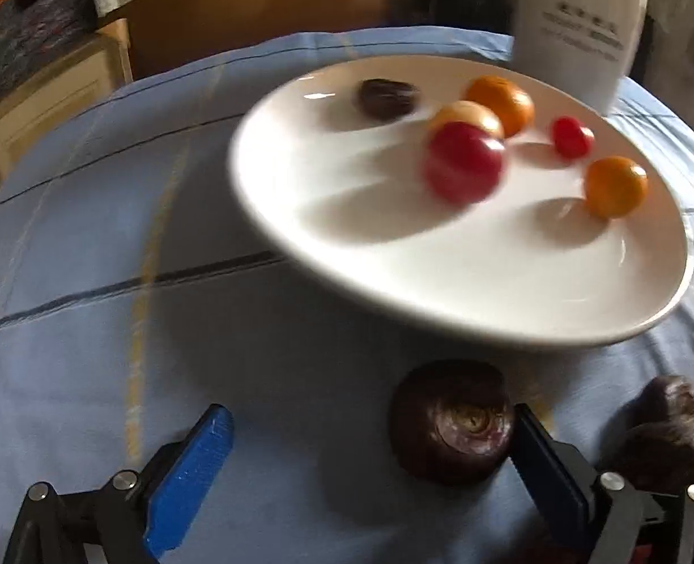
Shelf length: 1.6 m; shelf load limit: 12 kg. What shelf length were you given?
1.6 m
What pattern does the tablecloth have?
Dark and yellowish lines.
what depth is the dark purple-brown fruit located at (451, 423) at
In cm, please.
The camera sees the dark purple-brown fruit located at (451, 423) at a depth of 9.2 cm.
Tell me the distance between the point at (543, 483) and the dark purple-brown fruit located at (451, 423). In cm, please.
distance from the point at (543, 483) to the dark purple-brown fruit located at (451, 423) is roughly 3.4 cm
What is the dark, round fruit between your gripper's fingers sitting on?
The blue tablecloth.
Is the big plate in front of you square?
No, it's rounded.
